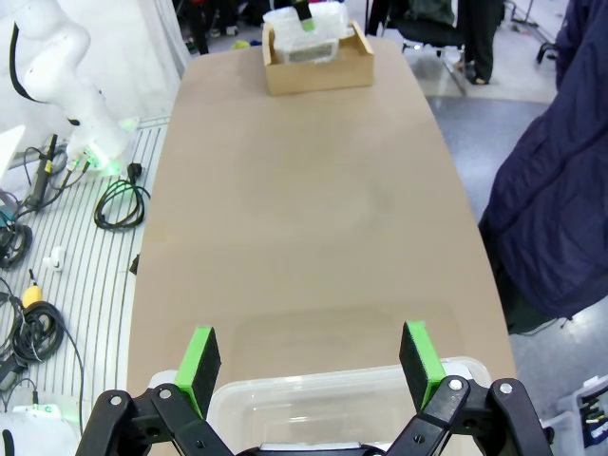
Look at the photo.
Query: Of the two, the point at (550,274) and the point at (569,206), which one is farther back? Answer in JSON.
Result: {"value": "point at (550,274)"}
Query: I'd like the distance from the camera to the point at (506,22). In centimetres, please. Answer in JSON.
Result: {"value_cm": 280.2}
Query: Estimate how far from the lens the point at (41,237) is. In centimetres, please. Answer in JSON.
Result: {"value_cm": 77.3}
